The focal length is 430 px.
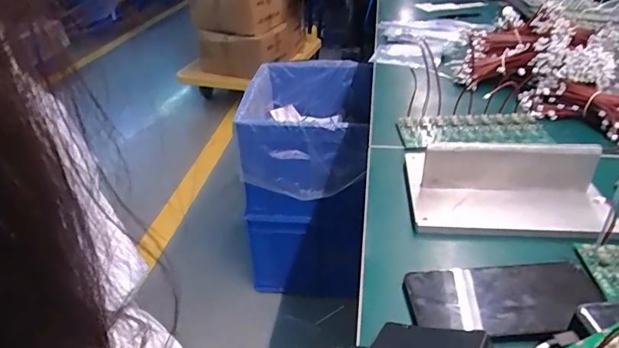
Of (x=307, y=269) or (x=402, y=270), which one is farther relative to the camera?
(x=307, y=269)

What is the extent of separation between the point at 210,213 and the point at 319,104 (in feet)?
1.51

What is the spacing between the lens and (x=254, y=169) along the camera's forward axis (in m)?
1.01

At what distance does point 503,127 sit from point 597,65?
6.30 inches

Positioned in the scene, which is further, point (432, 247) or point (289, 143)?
point (289, 143)

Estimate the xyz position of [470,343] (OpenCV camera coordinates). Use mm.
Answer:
(101, 107, 273)

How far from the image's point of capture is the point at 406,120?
60.9cm

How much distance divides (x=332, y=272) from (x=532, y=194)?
0.75m

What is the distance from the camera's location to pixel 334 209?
1.10 m

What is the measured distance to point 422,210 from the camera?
45.1 centimetres

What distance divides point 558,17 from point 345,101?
615 mm

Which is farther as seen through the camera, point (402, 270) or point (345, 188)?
point (345, 188)

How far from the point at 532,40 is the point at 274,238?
0.78 meters

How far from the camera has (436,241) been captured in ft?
1.41

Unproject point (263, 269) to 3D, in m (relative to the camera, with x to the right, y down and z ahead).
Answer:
(-0.133, 0.275, 1.248)

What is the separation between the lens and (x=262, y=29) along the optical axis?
2.02 m

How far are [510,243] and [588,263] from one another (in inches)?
2.54

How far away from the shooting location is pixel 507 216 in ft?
1.45

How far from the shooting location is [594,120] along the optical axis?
1.896 ft

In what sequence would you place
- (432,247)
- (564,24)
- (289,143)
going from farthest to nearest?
(289,143) > (564,24) > (432,247)

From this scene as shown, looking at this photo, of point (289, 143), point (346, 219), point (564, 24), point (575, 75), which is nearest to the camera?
point (575, 75)

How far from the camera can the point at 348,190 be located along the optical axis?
1.04 m

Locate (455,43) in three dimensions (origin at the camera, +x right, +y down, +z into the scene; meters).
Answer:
(0.269, -0.241, 0.804)
